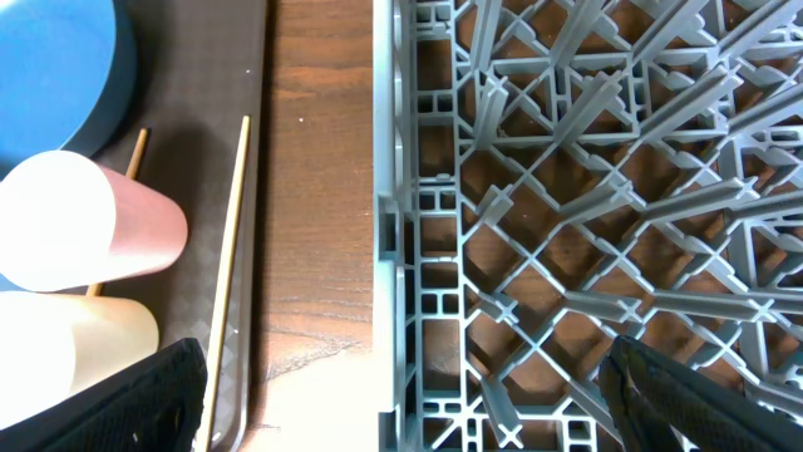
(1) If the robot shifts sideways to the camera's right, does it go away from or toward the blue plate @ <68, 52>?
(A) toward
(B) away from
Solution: B
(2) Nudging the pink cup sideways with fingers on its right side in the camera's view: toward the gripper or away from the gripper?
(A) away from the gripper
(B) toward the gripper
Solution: A
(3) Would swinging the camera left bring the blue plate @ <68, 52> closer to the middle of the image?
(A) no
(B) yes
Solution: B
